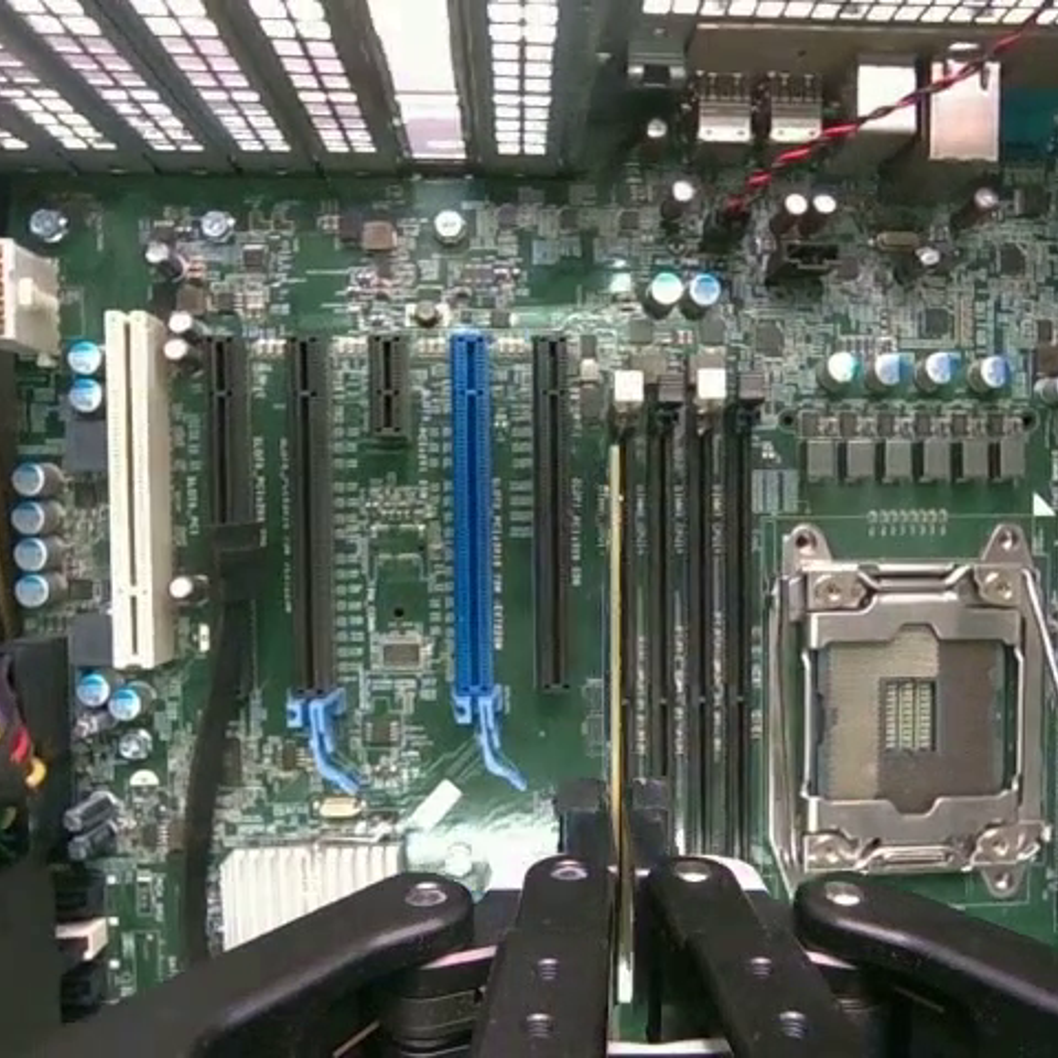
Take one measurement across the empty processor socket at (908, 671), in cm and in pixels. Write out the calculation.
Actual span ~ 8.3 cm
Edge pixels: (908, 563), (908, 871)
Span in pixels = 871 - 563 = 308 px
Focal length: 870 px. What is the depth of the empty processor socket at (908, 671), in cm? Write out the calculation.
Depth = focal length * actual span / span in pixels = 870 * 8.3 / 308 = 23.4 cm
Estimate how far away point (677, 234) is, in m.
0.227
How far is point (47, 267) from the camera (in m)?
0.212
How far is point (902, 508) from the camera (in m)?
0.233
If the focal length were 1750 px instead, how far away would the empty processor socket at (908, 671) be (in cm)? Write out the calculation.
Depth = focal length * actual span / span in pixels = 1750 * 8.3 / 308 = 47.2 cm
